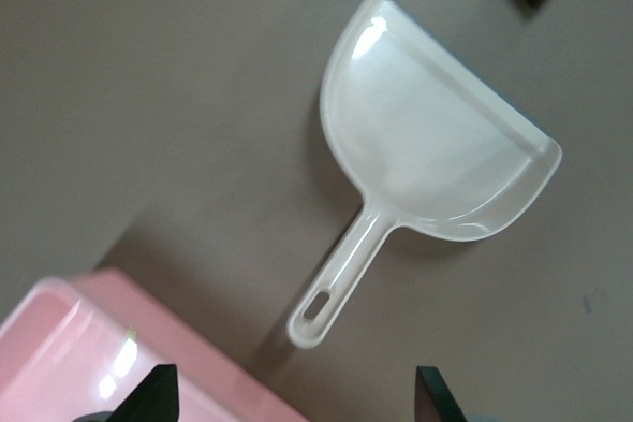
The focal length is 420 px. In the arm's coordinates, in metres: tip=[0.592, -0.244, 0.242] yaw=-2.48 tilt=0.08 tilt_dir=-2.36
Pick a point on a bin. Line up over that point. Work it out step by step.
Bin: pixel (61, 337)
Spot straight below the gripper: (293, 278)
Error right in the picture ≈ -0.221 m
Error up in the picture ≈ -0.051 m
Picture right, in the arm's axes = (cos(yaw), sin(yaw)) = (cos(-2.48), sin(-2.48)) = (-0.789, -0.614)
Picture up, in the arm's axes = (-sin(yaw), cos(yaw)) = (0.614, -0.789)
Move = error right * picture right + error up * picture up = -0.221 * (-0.789, -0.614) + (-0.051) * (0.614, -0.789) = (0.143, 0.176) m
Target = tip + move = (0.592, -0.244) + (0.143, 0.176) = (0.735, -0.068) m
Distance to move = sqrt(0.143^2 + 0.176^2) = 0.227 m
Lined up already (within 0.02 m)? 0.227 >= 0.02, so no
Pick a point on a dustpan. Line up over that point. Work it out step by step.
Dustpan: pixel (433, 155)
Spot straight below the gripper: (293, 278)
Error right in the picture ≈ 0.139 m
Error up in the picture ≈ 0.119 m
Picture right, in the arm's axes = (cos(yaw), sin(yaw)) = (cos(-2.48), sin(-2.48)) = (-0.789, -0.614)
Picture up, in the arm's axes = (-sin(yaw), cos(yaw)) = (0.614, -0.789)
Move = error right * picture right + error up * picture up = 0.139 * (-0.789, -0.614) + 0.119 * (0.614, -0.789) = (-0.037, -0.179) m
Target = tip + move = (0.592, -0.244) + (-0.037, -0.179) = (0.555, -0.423) m
Distance to move = sqrt((-0.037)^2 + (-0.179)^2) = 0.183 m
Lined up already (within 0.02 m)? 0.183 >= 0.02, so no
